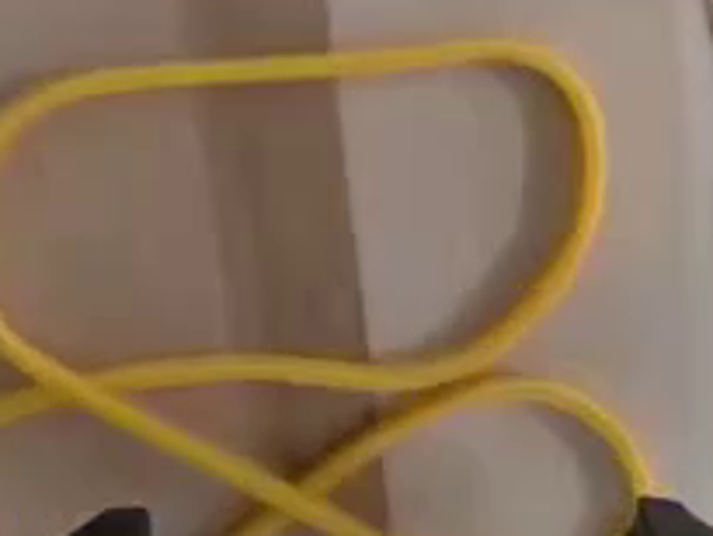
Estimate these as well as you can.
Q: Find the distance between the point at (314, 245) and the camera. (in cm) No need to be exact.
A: 11
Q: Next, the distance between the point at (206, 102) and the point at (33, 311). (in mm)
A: 26
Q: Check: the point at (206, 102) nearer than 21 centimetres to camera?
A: Yes
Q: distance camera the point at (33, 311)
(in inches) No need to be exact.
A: 4
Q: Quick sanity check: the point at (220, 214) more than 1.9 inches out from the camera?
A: Yes
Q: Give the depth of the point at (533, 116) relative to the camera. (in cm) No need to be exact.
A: 10
